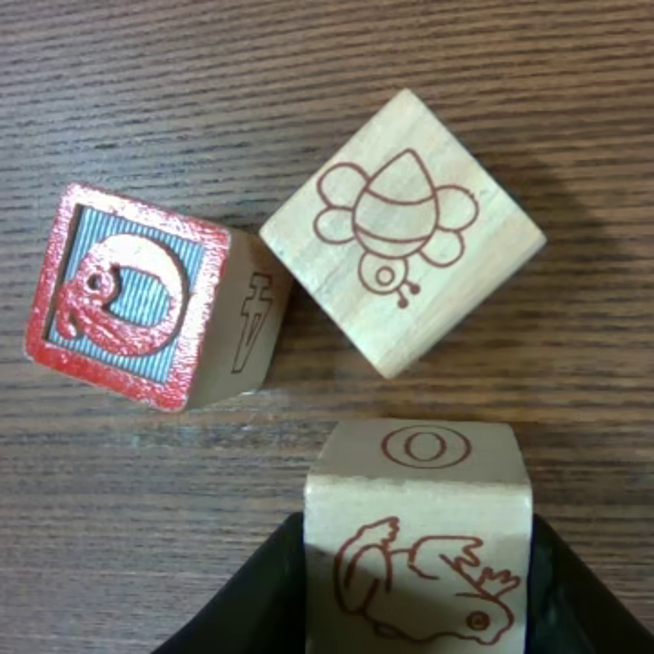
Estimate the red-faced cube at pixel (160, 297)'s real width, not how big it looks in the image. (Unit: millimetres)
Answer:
29 millimetres
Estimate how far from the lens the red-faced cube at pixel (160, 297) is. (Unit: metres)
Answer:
0.090 metres
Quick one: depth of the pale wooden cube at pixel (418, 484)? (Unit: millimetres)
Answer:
81 millimetres
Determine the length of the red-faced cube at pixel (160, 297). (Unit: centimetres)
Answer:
4.0 centimetres
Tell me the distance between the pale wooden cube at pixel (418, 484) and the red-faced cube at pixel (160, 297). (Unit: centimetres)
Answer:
4.8 centimetres
